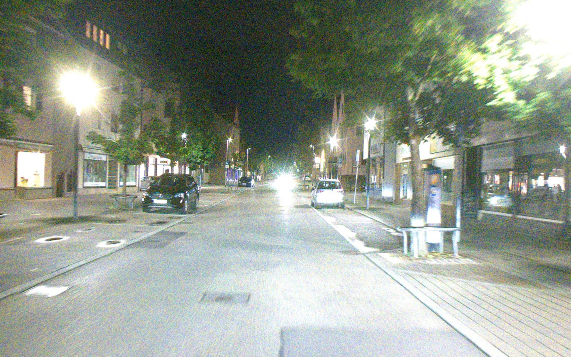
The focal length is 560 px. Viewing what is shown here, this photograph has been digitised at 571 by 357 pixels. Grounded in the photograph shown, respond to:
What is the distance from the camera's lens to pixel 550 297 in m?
7.27

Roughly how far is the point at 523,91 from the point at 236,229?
9.85m

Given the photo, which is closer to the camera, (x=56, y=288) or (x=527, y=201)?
(x=56, y=288)

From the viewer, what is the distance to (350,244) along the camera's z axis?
14.5 metres

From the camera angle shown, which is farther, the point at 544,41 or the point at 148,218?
the point at 148,218

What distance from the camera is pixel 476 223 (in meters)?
19.8

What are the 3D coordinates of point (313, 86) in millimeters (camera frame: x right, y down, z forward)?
(722, -2277, 14496)

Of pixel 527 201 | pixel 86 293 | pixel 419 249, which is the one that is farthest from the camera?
pixel 527 201

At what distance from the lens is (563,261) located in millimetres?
10499

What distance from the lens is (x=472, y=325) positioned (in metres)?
6.10

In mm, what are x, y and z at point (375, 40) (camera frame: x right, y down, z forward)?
(1472, -2158, 9174)

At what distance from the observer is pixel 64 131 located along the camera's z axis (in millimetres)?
36377

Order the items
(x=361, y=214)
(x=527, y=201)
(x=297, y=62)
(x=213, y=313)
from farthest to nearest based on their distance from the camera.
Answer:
(x=361, y=214), (x=527, y=201), (x=297, y=62), (x=213, y=313)

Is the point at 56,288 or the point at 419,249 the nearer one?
the point at 56,288

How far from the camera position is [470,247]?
43.6 feet

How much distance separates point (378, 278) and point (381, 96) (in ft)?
21.4

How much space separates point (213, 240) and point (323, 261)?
4.52 metres

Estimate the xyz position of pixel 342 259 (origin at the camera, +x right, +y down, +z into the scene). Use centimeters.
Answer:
(118, 160, 1159)

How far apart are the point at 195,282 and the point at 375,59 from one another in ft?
21.0

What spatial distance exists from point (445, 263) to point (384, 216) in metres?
13.2

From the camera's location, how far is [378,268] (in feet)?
34.0

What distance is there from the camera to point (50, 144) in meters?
32.3

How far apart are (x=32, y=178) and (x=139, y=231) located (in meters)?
17.4
